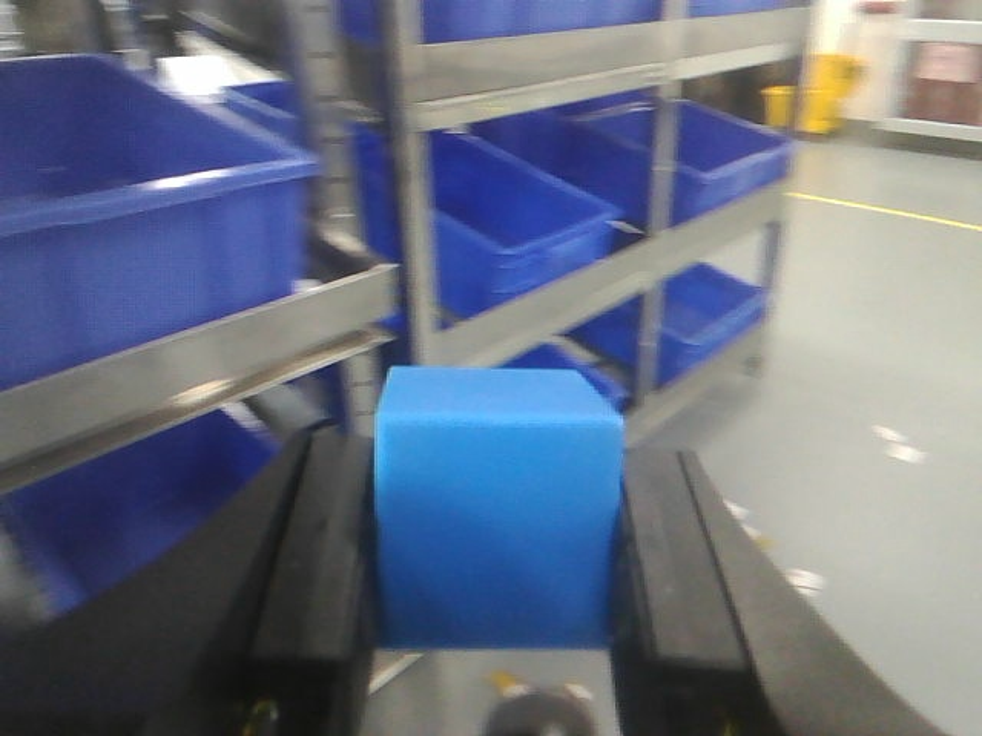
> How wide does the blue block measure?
Best guess: 3.2 cm.
